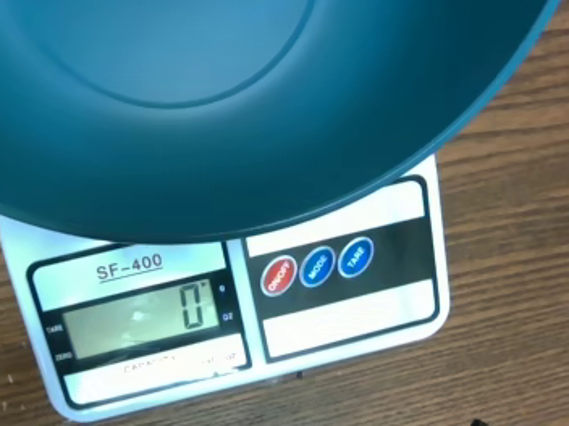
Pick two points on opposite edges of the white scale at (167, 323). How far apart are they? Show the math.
Actual span: about 15.2 cm
Edge pixels: (25, 320), (445, 264)
Span in the image = sqrt((445 - 25)^2 + (320 - 264)^2) = 424 px
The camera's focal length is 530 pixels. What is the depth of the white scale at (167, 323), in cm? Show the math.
Distance from the camera = focal length * actual span / span in the image = 530 * 15.2 / 424 = 19.0 cm
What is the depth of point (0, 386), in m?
0.201
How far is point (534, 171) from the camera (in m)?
0.210
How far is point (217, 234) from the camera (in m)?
0.102
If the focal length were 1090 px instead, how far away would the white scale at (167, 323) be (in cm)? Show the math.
Distance from the camera = focal length * actual span / span in the image = 1090 * 15.2 / 424 = 39.1 cm
